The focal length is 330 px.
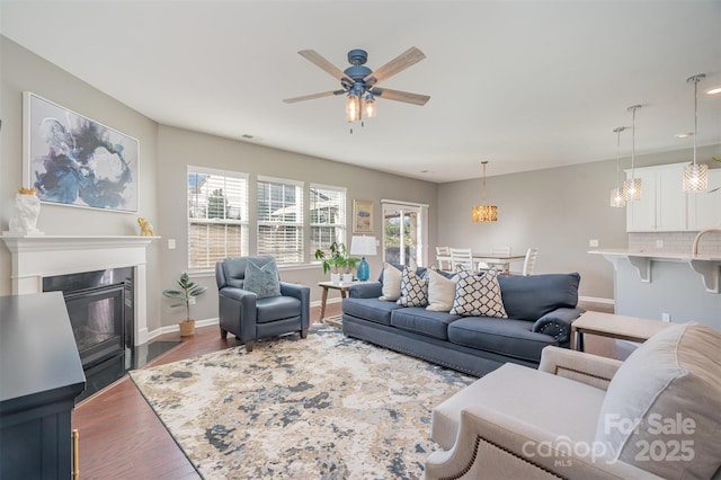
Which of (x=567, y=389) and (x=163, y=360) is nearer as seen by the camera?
(x=567, y=389)

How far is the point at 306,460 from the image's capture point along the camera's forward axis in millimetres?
1810

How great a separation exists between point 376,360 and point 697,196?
17.4ft

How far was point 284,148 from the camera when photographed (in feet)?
17.4

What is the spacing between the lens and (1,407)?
54 centimetres

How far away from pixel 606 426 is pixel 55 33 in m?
3.81

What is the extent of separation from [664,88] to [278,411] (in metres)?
4.44

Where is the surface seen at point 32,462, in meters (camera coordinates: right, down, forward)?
(-0.57, 0.38, 0.57)

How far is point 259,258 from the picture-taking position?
4.29 metres

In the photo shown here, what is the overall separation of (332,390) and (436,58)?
9.07ft

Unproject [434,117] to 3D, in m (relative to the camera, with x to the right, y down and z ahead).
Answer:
(0.89, -1.47, 3.98)

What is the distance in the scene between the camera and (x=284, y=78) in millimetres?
2955

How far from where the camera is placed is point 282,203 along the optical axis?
5.50 metres

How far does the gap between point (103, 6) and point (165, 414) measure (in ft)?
8.79

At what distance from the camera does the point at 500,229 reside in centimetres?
757

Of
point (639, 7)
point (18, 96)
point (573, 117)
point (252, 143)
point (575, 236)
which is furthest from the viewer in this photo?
point (575, 236)

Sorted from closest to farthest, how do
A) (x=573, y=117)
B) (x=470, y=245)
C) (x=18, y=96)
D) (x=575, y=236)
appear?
1. (x=18, y=96)
2. (x=573, y=117)
3. (x=575, y=236)
4. (x=470, y=245)

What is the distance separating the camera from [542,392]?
1.54 meters

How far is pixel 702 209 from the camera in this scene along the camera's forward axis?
4789 millimetres

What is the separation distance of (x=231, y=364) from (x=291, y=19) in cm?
291

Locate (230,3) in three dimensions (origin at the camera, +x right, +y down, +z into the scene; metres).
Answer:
(-0.80, -1.46, 2.04)

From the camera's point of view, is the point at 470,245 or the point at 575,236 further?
the point at 470,245

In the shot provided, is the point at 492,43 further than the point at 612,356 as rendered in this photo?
No
